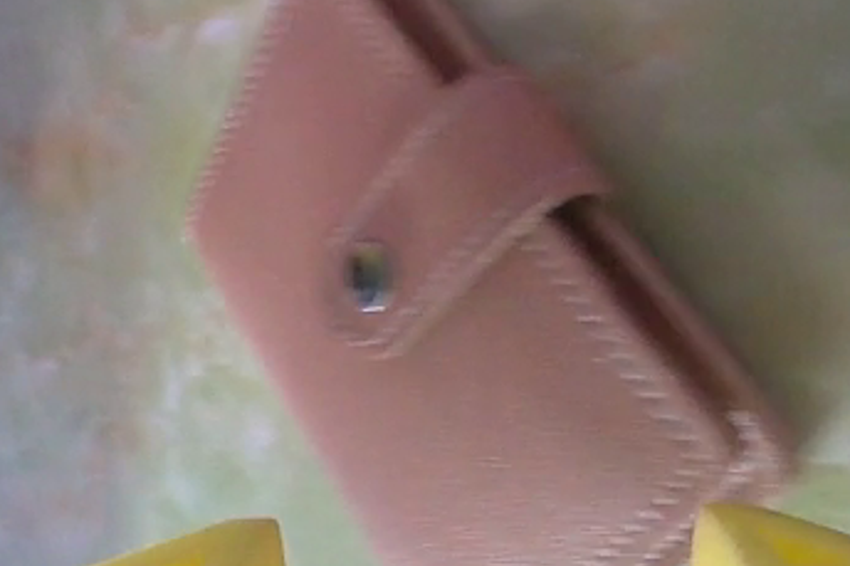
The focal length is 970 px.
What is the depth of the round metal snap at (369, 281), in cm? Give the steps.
True span ≈ 1.0 cm
Edges: (369, 243), (369, 312)
Span in the image = 312 - 243 = 69 px
Distance = focal length × true span / span in the image = 970 × 1.0 / 69 = 14.1 cm
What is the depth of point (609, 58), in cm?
13.3
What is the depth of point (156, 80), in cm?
22.6
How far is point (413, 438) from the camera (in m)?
0.144
